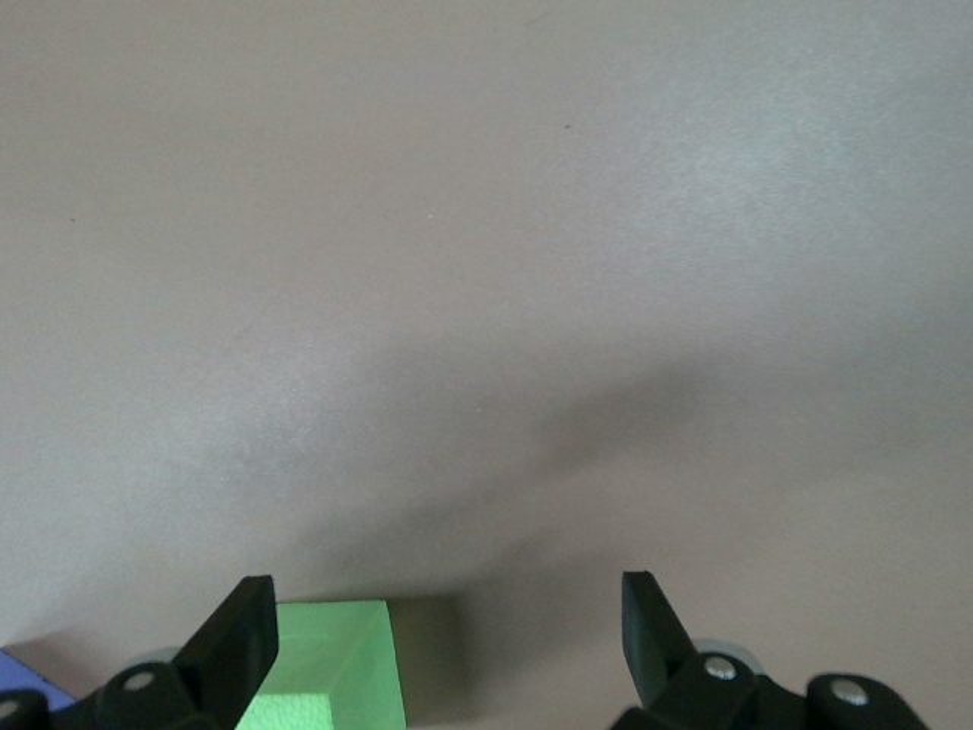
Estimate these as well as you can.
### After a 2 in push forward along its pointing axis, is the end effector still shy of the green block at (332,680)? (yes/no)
No

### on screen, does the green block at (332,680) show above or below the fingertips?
The green block at (332,680) appears below the fingertips in the shot.

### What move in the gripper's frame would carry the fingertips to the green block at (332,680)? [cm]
Measured from the fingertips in gripper coordinates, the green block at (332,680) lies 4.5 cm left, 5.6 cm down and 3.7 cm forward.

